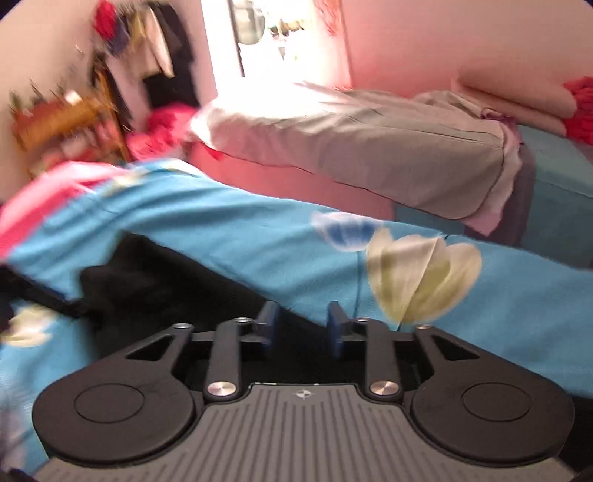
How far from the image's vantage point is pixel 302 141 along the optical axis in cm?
77.8

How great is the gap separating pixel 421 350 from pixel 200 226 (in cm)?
33.5

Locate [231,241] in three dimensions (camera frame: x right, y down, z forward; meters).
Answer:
(-0.085, 0.000, 0.323)

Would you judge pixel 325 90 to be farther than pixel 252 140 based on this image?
Yes

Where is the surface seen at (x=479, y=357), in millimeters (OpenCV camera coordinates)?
(50, 33, 62)

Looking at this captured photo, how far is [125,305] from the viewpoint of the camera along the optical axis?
0.859ft

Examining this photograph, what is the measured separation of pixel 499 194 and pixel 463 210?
0.10 m

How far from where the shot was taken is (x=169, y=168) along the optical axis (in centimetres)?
53.1

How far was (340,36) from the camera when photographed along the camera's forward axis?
1.10 metres

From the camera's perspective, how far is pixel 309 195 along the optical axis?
2.738 feet

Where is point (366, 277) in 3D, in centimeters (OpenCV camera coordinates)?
(5.9, 3.2, 24.9)

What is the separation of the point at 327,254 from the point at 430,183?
0.48 meters

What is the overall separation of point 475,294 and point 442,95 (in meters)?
0.90

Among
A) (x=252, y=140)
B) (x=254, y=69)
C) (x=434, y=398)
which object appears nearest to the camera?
(x=434, y=398)

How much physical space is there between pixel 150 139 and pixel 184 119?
0.30 metres

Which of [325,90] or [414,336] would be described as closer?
[414,336]

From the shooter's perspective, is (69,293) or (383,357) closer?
(383,357)

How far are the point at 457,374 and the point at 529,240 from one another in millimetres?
721

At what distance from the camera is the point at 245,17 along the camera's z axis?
1576mm

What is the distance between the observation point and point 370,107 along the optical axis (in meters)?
0.80

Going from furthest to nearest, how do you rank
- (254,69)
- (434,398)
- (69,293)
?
(254,69)
(69,293)
(434,398)

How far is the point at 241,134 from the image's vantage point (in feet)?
2.90

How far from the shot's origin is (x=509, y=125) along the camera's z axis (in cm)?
62.3
